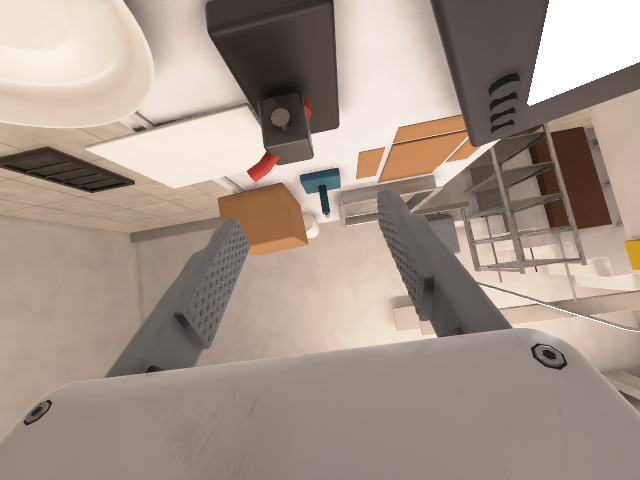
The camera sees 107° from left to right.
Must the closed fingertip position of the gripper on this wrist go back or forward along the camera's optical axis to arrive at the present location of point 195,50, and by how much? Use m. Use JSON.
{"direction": "forward", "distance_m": 0.147}

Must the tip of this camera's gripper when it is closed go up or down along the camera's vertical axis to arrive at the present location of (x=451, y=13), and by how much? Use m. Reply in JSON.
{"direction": "up", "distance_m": 0.178}

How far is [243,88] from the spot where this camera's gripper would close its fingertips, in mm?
265

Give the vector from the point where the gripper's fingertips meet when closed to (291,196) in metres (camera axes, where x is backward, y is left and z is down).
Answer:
(-0.710, 0.096, -0.142)

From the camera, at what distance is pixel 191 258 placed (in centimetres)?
10.9

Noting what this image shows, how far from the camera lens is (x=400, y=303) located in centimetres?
376.4

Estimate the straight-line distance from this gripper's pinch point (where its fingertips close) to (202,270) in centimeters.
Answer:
6.8

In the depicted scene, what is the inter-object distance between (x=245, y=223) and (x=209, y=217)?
373.7 centimetres

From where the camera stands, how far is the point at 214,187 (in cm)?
285.3

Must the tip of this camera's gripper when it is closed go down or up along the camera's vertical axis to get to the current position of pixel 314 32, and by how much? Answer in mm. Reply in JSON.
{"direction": "up", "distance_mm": 205}

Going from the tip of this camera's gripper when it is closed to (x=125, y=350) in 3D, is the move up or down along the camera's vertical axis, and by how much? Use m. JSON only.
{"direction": "down", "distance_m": 0.047}

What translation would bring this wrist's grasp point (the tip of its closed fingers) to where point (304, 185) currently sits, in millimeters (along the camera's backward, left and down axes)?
(-589, 41, -154)

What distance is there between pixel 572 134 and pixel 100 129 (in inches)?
177.69

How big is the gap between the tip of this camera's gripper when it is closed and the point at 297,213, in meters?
0.770

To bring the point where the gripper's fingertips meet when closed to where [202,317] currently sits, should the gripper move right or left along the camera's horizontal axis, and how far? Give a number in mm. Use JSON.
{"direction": "left", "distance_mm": 39}

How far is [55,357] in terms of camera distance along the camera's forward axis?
2955 mm

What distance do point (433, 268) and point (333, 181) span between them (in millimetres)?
690

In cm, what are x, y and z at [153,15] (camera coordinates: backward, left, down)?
(-24.9, 17.3, -23.4)

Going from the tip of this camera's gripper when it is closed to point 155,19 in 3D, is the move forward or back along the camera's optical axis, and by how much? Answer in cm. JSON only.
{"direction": "forward", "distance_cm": 10.7}

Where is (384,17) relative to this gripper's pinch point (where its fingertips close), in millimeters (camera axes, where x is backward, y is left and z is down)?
(-143, -84, -254)
